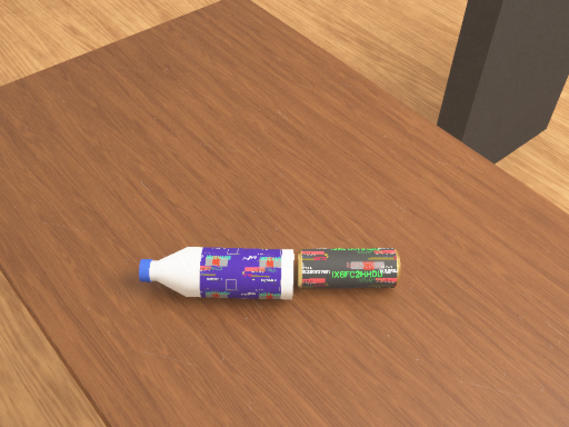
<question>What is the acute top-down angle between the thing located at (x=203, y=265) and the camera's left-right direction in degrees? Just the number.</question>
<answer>1</answer>
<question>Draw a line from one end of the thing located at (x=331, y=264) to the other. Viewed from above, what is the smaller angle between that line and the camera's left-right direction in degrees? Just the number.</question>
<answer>2</answer>
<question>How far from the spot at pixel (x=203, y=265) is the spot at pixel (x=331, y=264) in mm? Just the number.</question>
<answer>165</answer>
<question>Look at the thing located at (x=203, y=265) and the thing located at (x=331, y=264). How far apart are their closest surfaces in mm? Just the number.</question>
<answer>5</answer>
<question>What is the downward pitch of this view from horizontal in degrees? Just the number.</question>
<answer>48</answer>
